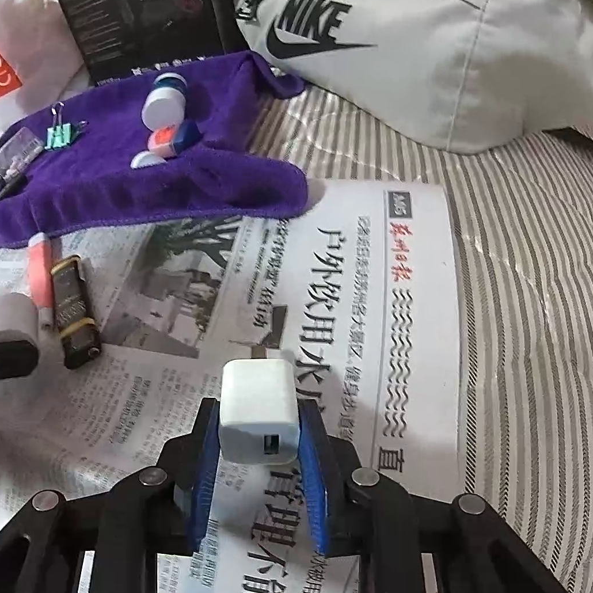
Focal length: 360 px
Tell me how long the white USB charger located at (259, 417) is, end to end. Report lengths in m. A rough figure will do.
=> Approximately 0.04 meters.
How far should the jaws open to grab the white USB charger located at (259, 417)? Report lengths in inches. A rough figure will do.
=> Approximately 1 inch.
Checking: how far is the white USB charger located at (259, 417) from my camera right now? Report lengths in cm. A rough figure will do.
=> Approximately 11 centimeters.
